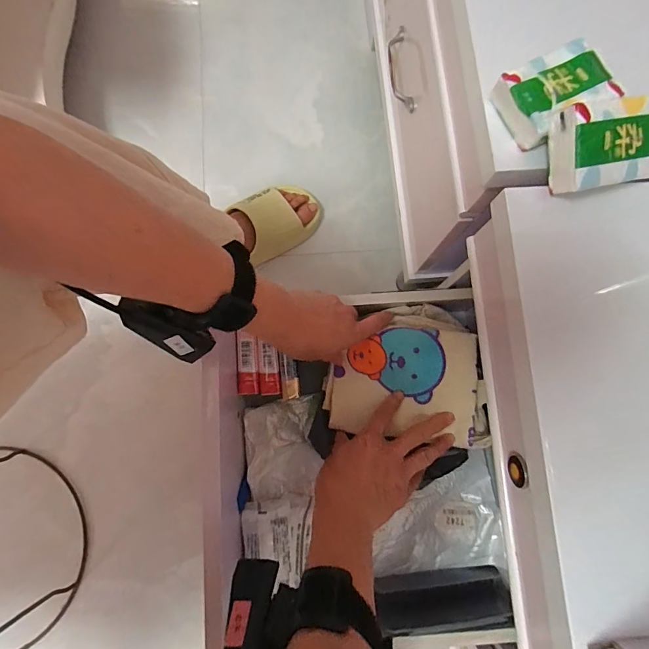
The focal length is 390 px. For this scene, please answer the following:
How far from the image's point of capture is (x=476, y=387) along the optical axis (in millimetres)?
403

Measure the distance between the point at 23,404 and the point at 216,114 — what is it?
0.579 metres

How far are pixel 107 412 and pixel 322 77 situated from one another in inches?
27.45

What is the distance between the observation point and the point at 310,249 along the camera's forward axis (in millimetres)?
669

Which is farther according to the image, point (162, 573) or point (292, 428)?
point (162, 573)

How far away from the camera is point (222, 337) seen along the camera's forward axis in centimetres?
43.3

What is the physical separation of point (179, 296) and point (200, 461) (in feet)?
1.398

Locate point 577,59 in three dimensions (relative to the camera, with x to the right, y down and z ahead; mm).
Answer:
(183, -192, 285)

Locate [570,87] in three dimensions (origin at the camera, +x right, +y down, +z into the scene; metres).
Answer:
(0.174, -0.167, 0.278)

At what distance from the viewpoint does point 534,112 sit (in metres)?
0.271

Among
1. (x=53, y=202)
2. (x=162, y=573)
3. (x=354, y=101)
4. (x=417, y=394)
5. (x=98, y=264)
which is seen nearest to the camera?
(x=53, y=202)

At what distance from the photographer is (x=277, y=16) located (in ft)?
2.520

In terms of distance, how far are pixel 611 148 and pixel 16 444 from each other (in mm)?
790

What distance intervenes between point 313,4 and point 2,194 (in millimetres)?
855

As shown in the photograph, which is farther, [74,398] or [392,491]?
[74,398]

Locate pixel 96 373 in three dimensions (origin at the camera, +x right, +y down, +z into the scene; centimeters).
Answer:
(-35.5, 7.7, 61.2)

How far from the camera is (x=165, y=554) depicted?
56.2 centimetres

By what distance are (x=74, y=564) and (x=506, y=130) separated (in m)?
0.797

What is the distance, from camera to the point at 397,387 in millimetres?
436

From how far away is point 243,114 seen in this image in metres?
0.717

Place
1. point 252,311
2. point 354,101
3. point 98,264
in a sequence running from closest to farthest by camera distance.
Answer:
point 98,264, point 252,311, point 354,101

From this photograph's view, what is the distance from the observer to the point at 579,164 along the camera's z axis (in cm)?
26.0

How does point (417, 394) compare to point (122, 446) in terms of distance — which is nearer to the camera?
point (417, 394)
